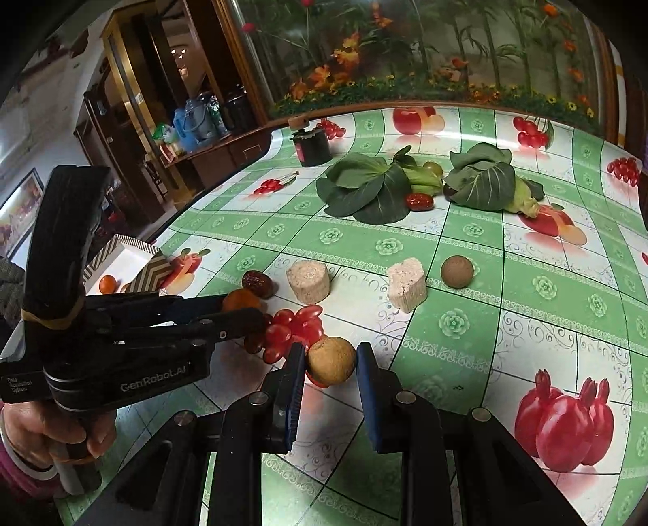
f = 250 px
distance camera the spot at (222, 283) 230mm
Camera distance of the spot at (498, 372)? 113mm
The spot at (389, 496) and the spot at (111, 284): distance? 415mm
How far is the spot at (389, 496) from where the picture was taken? 88mm
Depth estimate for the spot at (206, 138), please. 1242mm
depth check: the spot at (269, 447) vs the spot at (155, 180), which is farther the spot at (155, 180)
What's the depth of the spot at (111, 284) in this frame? 274mm
